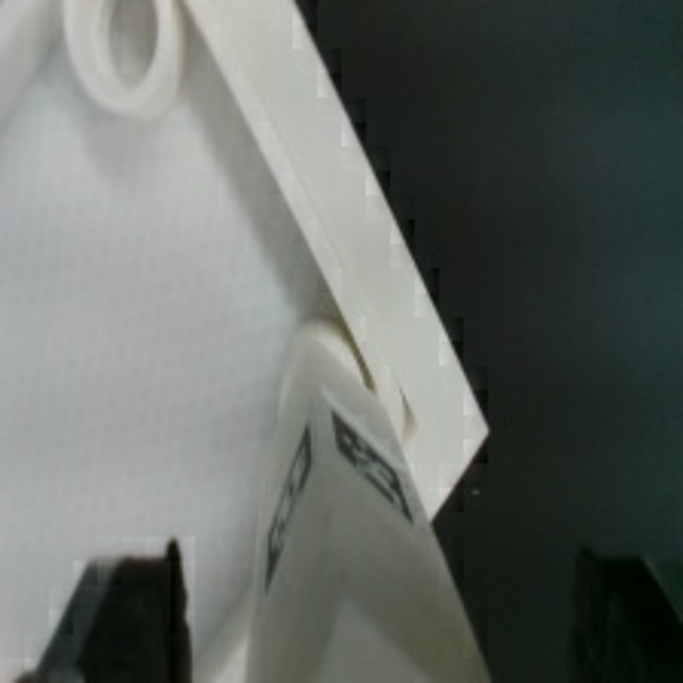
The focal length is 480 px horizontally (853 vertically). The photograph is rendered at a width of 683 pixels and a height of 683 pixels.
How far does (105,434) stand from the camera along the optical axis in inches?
7.60

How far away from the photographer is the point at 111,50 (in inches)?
6.94

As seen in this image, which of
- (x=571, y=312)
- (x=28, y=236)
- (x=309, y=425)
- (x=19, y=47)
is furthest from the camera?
(x=571, y=312)

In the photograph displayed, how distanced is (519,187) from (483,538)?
89 mm

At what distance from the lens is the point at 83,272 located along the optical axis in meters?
0.19

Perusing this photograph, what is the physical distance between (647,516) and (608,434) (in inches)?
1.30

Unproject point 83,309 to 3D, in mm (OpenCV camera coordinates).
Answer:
(-101, -6, 187)

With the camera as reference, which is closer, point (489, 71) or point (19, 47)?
point (19, 47)

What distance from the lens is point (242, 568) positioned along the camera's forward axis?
206 millimetres

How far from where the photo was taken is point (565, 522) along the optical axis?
0.732 feet

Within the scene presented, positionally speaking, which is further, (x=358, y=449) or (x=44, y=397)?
(x=44, y=397)

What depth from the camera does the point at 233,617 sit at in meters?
0.20

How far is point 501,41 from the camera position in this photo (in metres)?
0.20

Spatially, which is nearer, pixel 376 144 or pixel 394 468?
pixel 394 468

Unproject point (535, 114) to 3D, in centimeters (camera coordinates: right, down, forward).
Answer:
(7.9, -5.2, 20.1)

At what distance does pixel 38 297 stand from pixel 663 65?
260 mm

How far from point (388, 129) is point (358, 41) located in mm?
23

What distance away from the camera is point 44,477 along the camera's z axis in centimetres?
19.2

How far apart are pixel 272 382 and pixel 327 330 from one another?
0.099 feet

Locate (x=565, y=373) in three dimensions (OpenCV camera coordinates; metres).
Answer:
(0.098, 0.009, 0.215)

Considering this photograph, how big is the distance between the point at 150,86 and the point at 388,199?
0.09 m

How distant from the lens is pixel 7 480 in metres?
0.19

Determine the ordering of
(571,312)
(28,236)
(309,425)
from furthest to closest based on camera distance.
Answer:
(571,312)
(28,236)
(309,425)
